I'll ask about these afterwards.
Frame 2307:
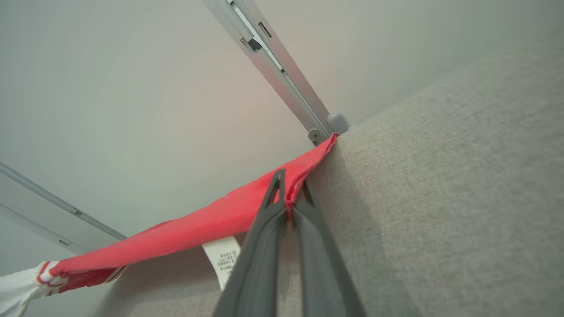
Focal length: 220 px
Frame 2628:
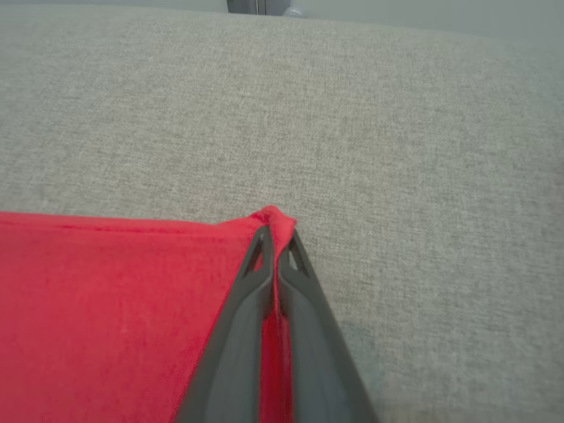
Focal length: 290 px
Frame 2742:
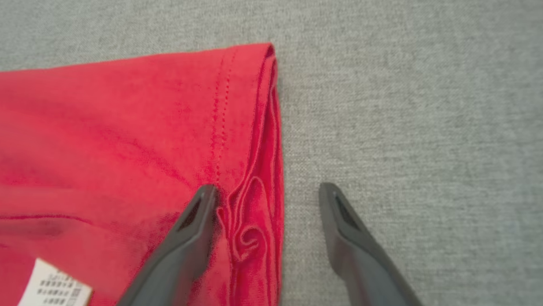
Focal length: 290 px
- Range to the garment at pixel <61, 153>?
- 4.4 inches.
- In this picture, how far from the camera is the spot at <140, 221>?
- 3.8 inches.
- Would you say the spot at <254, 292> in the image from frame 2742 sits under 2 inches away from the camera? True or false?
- False.
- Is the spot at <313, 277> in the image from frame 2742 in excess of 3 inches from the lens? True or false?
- True.
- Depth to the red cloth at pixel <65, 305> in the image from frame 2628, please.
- 3.7 inches.
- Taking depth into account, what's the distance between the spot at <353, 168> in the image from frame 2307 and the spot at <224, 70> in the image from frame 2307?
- 16.8 inches.
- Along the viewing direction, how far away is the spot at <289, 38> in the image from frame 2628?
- 6.8 inches.
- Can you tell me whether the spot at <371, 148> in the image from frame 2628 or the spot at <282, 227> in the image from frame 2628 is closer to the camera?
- The spot at <282, 227> in the image from frame 2628.
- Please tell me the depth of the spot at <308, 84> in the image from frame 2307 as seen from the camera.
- 20.0 inches.
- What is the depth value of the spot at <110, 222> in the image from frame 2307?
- 35.2 inches.
